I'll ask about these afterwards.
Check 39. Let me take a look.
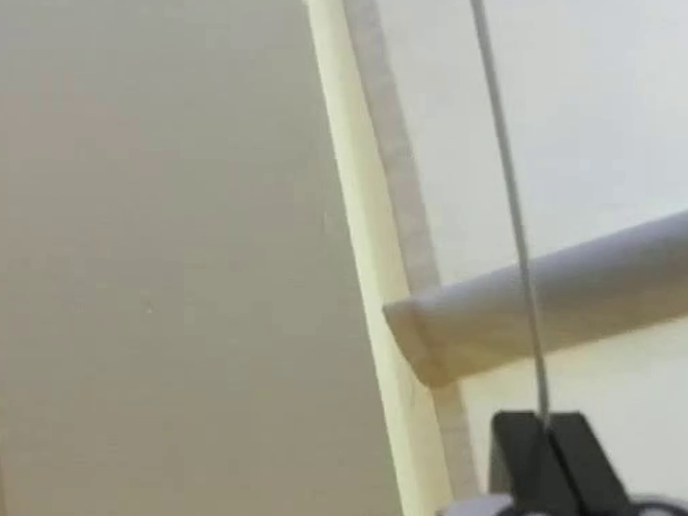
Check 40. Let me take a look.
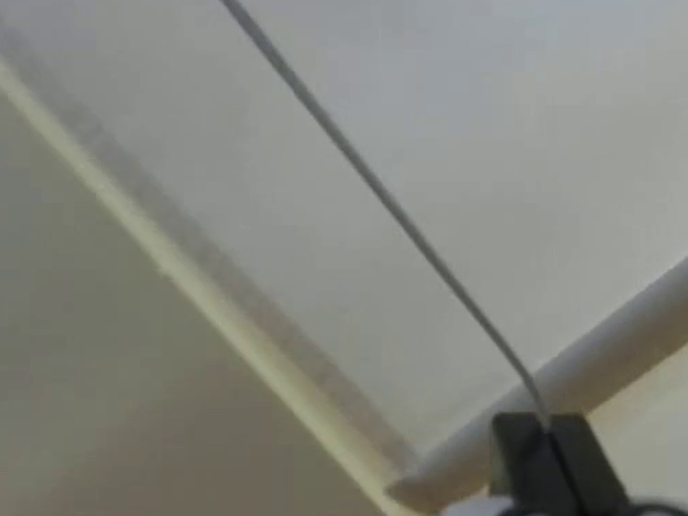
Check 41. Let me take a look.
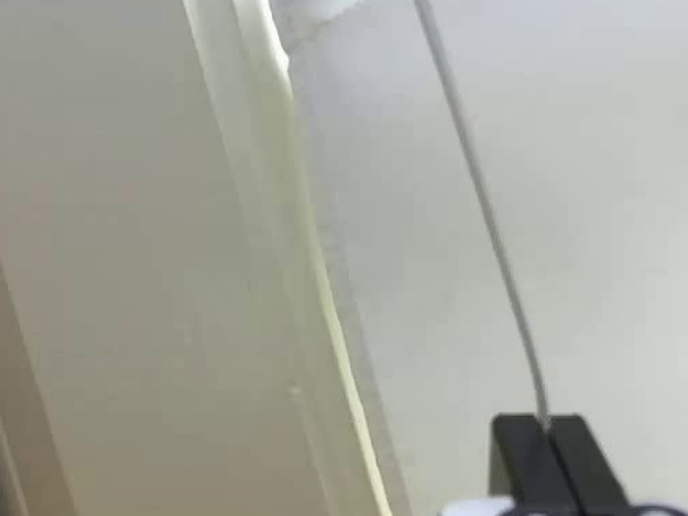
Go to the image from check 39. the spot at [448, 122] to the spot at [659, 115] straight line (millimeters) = 53
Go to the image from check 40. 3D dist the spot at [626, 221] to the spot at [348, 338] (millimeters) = 90
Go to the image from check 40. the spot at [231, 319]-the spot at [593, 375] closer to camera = spot at [593, 375]
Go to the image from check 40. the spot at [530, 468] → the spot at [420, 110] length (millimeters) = 156
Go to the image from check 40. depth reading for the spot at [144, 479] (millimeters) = 349
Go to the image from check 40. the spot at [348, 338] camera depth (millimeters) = 307
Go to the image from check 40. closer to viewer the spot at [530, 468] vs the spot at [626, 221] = spot at [530, 468]
